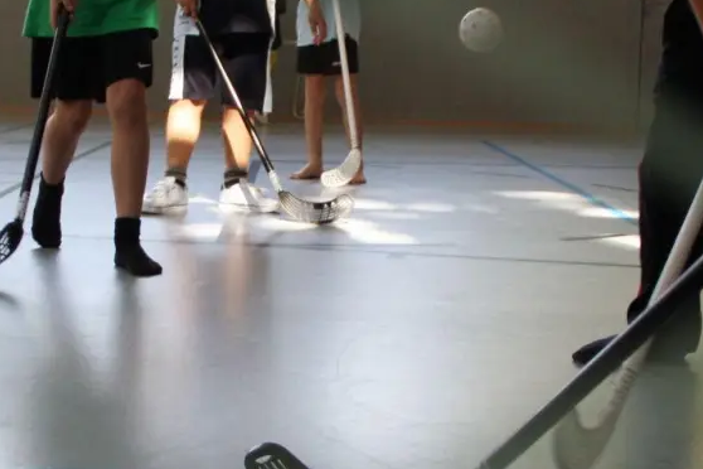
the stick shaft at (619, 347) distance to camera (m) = 2.38
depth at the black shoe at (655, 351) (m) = 3.67
